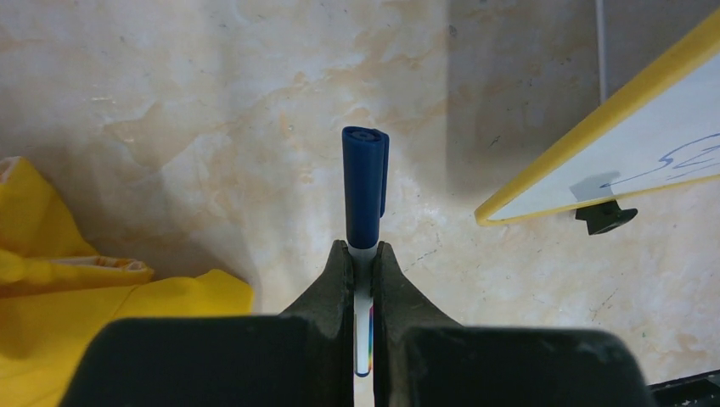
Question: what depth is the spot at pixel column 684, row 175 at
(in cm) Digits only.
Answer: 20.4

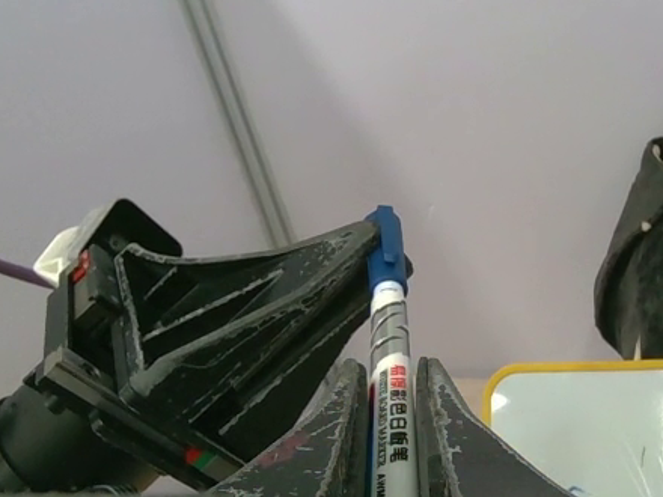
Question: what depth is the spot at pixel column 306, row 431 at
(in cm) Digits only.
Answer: 9.6

